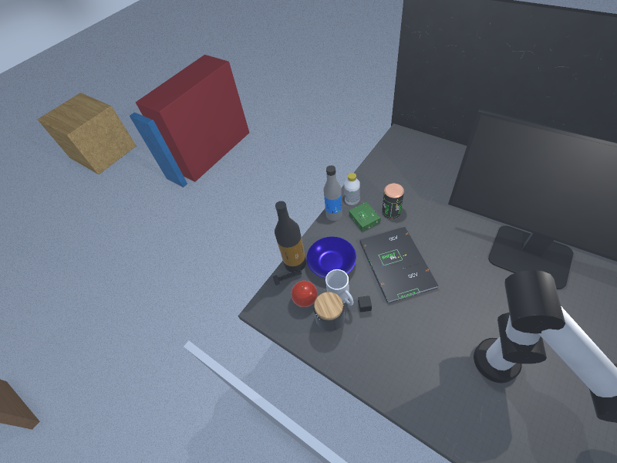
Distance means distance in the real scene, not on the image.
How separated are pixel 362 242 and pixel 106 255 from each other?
1.694 meters

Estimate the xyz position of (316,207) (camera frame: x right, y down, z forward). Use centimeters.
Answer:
(5.0, -14.6, 219.8)

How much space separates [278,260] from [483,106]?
4.047 ft

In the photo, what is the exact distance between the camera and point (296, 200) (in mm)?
2253

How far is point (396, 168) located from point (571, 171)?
0.640m

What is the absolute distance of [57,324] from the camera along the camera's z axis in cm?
190.0

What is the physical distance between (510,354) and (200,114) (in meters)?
2.104

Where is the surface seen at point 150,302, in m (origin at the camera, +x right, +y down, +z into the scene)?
(-0.859, 0.383, 1.923)

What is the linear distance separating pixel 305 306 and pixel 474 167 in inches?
24.72

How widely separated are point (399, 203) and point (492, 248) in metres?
0.328

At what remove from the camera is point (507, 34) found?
109.5 cm

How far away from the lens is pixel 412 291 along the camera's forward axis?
42.62 inches

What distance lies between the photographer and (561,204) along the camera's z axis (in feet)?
3.059

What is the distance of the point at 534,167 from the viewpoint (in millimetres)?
897

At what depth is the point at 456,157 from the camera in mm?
1423

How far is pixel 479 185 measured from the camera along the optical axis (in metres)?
1.027

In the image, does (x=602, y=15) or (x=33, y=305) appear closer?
(x=602, y=15)

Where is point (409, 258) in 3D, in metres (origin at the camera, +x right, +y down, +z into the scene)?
(0.327, 0.086, 1.152)

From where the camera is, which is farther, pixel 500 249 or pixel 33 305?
pixel 33 305

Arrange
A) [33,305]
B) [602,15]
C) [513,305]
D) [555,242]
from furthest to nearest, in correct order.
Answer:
[33,305]
[555,242]
[602,15]
[513,305]

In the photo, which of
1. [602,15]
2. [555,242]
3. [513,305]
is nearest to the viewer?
[513,305]

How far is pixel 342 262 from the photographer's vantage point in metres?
1.182

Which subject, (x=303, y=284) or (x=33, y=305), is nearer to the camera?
(x=303, y=284)
